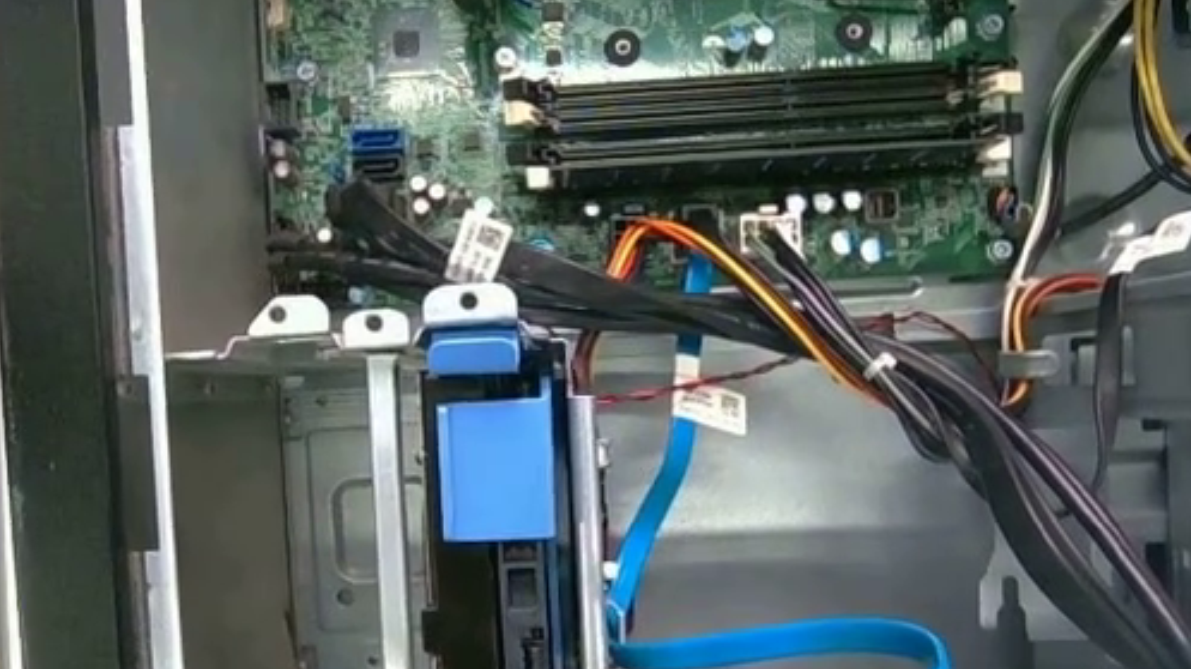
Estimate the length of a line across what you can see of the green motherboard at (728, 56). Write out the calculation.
Real size ≈ 24.6 cm
Opposite edges: (264, 56), (1010, 56)
Size in pixels = 1010 − 264 = 746 px
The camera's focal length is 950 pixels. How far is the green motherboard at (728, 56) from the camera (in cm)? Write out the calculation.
Distance = focal length × real size / size in pixels = 950 × 24.6 / 746 = 31.3 cm
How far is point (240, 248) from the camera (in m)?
0.283
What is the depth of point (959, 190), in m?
0.310
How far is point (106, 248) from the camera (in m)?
0.169
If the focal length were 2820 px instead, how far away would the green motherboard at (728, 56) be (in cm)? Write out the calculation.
Distance = focal length × real size / size in pixels = 2820 × 24.6 / 746 = 93.0 cm
